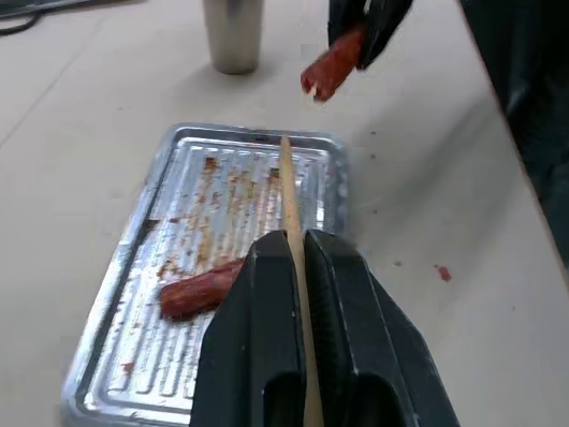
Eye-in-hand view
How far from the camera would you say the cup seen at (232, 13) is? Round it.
The depth of the cup seen at (232, 13) is 36 cm.

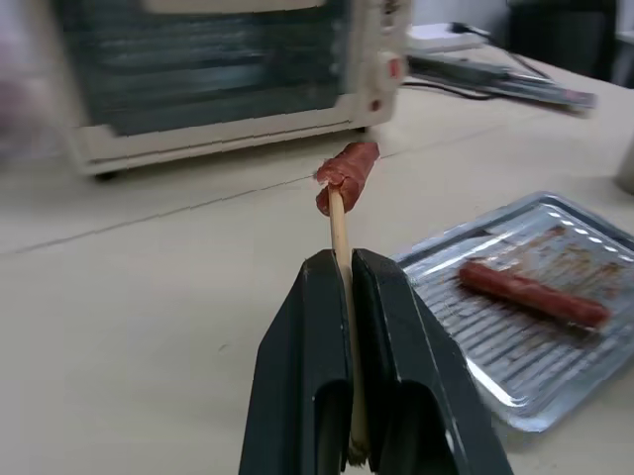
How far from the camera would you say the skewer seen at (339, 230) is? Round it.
The depth of the skewer seen at (339, 230) is 11 cm.

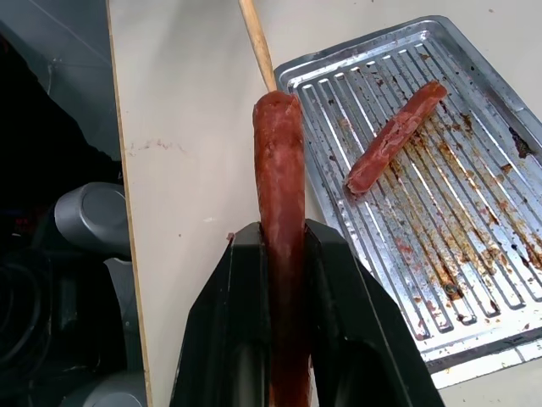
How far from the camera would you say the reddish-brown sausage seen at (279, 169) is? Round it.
The depth of the reddish-brown sausage seen at (279, 169) is 9 cm.

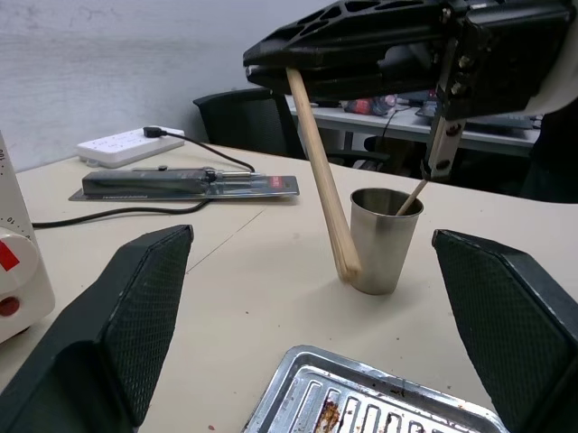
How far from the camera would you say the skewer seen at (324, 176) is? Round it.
The depth of the skewer seen at (324, 176) is 12 cm.

